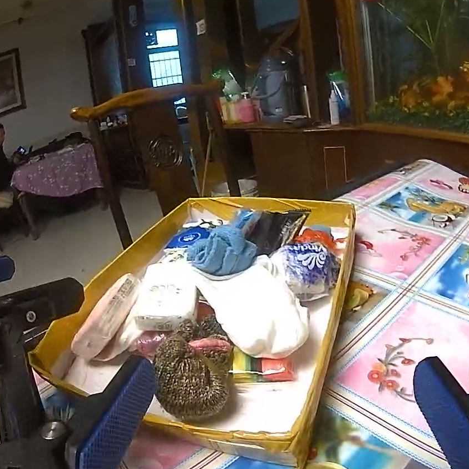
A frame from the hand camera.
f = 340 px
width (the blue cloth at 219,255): 46mm.
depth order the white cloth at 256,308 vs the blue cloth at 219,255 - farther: The blue cloth.
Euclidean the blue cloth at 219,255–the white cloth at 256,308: 64mm.
